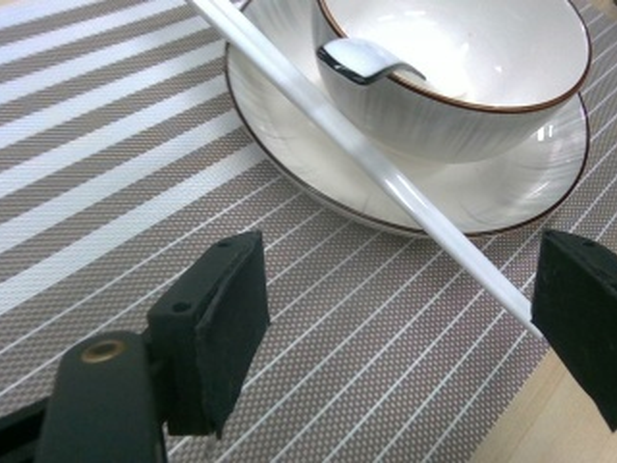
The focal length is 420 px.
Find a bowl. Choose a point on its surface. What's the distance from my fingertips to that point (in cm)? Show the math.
Where the fingertips would meet: pixel (399, 255), depth ≈ 11.2 cm
Bowl: pixel (498, 53), depth ≈ 19.9 cm
Ahead = object depth - fingertip depth = 19.9 - 11.2 = 8.7 cm
Right of the fingertips ≈ 5.6 cm
Down from the fingertips ≈ -9.2 cm
Distance = sqrt(ahead^2 + right^2 + down^2) = sqrt(8.7^2 + 5.6^2 + (-9.2)^2) = 13.8 cm
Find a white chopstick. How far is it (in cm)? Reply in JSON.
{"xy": [452, 238], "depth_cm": 15.3}
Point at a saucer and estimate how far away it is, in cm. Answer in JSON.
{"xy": [494, 193], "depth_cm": 20.4}
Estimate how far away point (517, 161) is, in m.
0.22
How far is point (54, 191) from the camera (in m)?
0.17
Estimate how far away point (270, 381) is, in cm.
15.3
